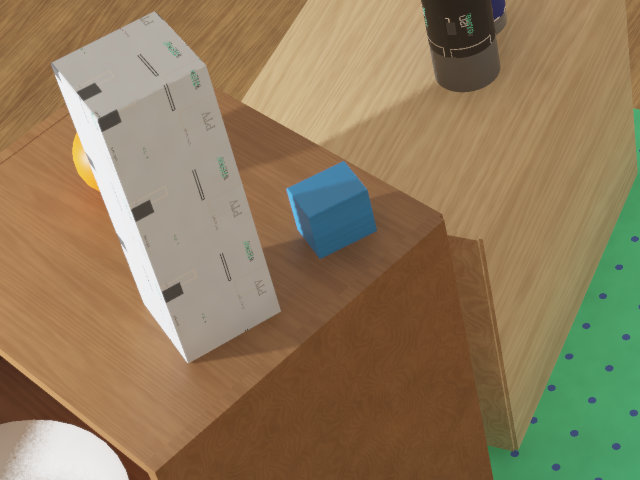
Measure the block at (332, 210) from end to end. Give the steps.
Real size ~ 5.2 cm
Edges: (315, 175), (349, 244)
Apparent size = sqrt((349 - 315)**2 + (244 - 175)**2) = 77 px
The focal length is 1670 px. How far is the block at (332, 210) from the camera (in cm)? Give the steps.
Depth = focal length * real size / apparent size = 1670 * 5.2 / 77 = 112.8 cm
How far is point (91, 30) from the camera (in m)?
3.418
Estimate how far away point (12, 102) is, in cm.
330.0
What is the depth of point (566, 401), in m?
1.592
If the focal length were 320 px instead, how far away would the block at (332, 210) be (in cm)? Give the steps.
Depth = focal length * real size / apparent size = 320 * 5.2 / 77 = 21.6 cm
